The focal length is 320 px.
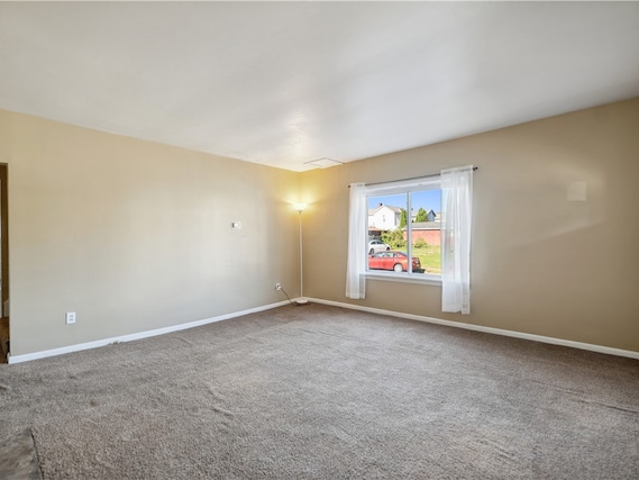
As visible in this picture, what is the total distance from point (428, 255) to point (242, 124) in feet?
10.6

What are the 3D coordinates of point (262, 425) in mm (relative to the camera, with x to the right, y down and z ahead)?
(-387, 1252, 2142)

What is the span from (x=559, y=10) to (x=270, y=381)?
11.0 ft

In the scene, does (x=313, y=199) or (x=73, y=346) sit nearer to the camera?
(x=73, y=346)

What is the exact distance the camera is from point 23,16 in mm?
1903

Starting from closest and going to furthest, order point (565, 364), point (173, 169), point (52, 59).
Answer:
point (52, 59) → point (565, 364) → point (173, 169)

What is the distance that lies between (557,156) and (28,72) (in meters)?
5.13

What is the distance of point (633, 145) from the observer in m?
3.14

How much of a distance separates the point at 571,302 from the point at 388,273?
7.81 feet

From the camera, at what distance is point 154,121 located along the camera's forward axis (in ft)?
11.8

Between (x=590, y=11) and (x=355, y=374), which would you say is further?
(x=355, y=374)

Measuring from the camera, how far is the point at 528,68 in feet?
8.26

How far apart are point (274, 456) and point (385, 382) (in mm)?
1263

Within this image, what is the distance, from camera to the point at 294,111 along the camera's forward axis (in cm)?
334

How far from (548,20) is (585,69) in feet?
3.07

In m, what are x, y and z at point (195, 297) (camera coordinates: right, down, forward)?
(-1.84, 0.85, 4.72)

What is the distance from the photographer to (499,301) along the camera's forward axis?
13.1ft

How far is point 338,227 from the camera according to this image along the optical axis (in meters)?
5.75

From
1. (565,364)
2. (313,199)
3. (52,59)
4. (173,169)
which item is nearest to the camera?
(52,59)

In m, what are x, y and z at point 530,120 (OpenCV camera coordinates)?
(2.48, -1.40, 3.70)

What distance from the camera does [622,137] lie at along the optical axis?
3.19 m

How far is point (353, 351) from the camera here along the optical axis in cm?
355

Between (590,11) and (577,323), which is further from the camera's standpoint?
(577,323)
